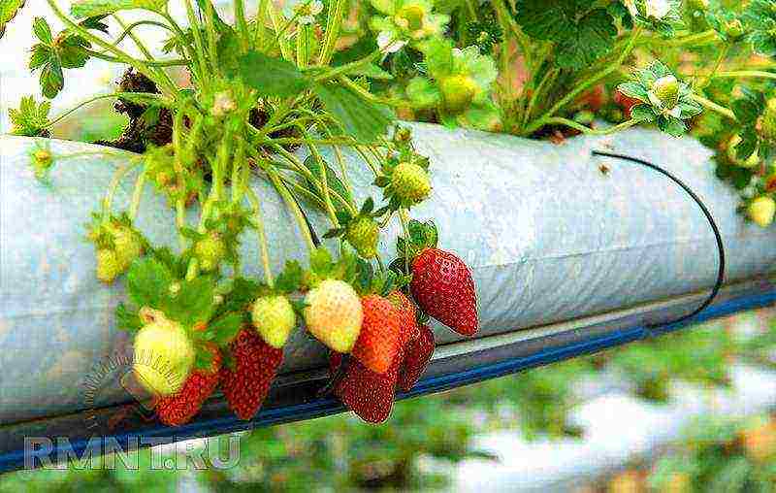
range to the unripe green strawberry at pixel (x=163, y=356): 53.4 cm
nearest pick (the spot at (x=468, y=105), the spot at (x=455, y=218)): The spot at (x=468, y=105)
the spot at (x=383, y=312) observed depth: 59.6 cm
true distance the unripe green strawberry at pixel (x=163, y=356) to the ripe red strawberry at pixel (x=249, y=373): 5.7 cm
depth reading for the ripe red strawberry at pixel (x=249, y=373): 58.2 cm
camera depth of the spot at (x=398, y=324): 59.8 cm
